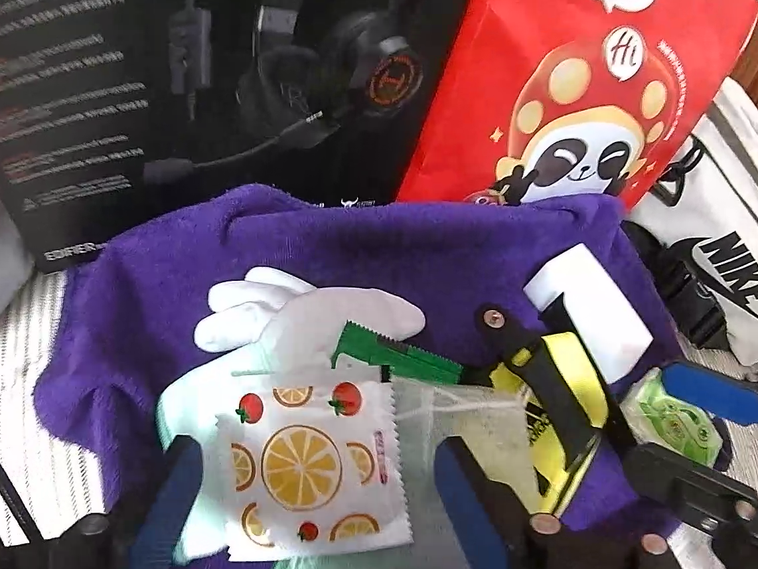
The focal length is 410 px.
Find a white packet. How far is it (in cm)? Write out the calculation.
Position in the image: (312, 449)
Edge pixels: (226, 474), (399, 451)
Span in the image = sqrt((399 - 226)**2 + (474 - 451)**2) = 175 px
Real span ~ 6.0 cm
Depth = focal length * real span / span in the image = 410 * 6.0 / 175 = 14.1 cm
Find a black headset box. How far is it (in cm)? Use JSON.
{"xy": [150, 48], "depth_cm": 11.0}
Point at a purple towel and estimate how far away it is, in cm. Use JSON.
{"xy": [135, 305], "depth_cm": 16.6}
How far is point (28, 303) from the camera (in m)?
0.185
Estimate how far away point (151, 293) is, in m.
0.171
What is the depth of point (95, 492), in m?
0.151
